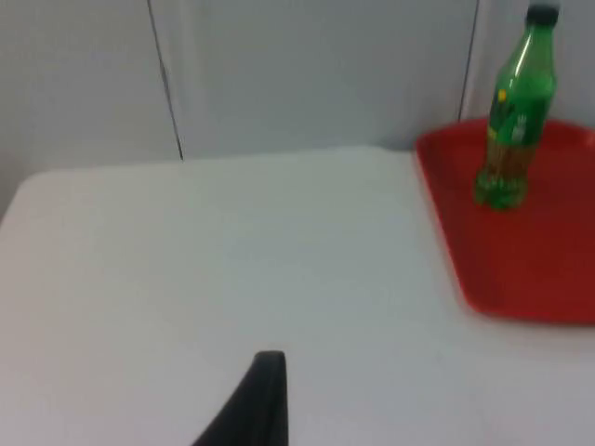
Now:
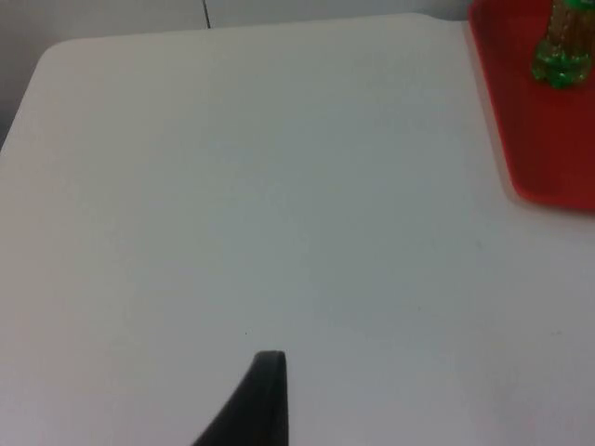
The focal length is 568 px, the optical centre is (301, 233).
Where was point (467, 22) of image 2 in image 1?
[415, 154]
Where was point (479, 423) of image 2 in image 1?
out of view
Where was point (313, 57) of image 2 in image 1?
[279, 184]
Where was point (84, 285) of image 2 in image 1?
[56, 413]
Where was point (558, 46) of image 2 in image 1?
[495, 175]
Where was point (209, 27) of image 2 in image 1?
[182, 159]
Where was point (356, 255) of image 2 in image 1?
[324, 372]
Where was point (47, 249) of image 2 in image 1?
[21, 376]
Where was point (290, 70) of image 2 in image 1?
[258, 196]
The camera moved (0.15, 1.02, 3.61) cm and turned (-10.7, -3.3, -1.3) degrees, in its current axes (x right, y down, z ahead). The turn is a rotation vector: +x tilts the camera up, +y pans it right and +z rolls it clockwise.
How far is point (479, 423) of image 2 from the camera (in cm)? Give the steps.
Same point in image 1: out of view, so can't triangulate
Estimated depth ≈ 39.3 cm
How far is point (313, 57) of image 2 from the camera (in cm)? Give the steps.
Same point in image 1: (279, 184)
Lens distortion: small
Without the rotation = (279, 184) rotated by (10.7, 3.3, 1.3) degrees = (314, 74)
Parallax in y = 74 − 57 = 17 px
Pixels from centre = 74 − 233 = -159 px
Depth = (focal length × move down − pixels from centre × move ahead) ÷ parallax = (568 × 1.02 − (-159) × 3.61) ÷ 17 = (579.36 − (-573.99)) ÷ 17 = 1153.35 ÷ 17 = 67.8 cm
